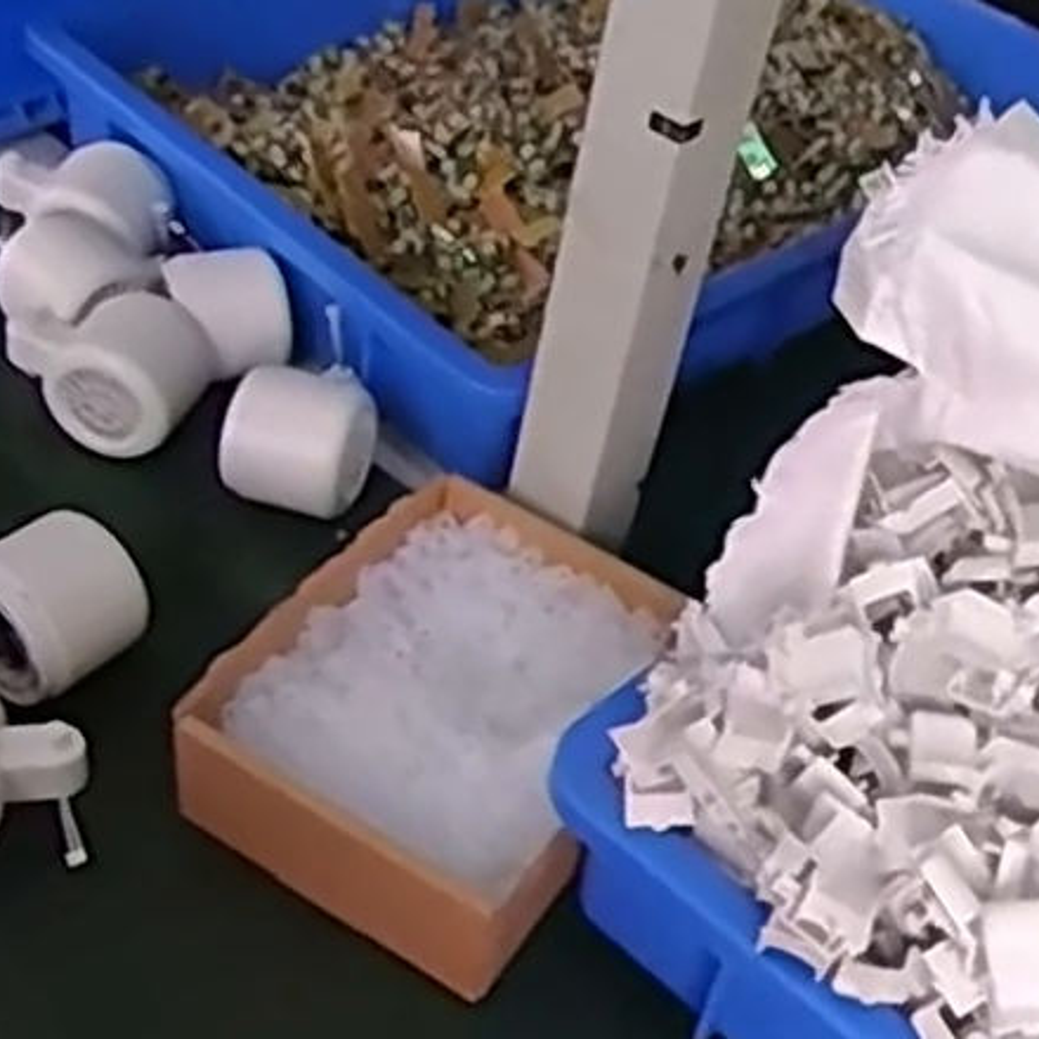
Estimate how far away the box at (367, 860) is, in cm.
57.2
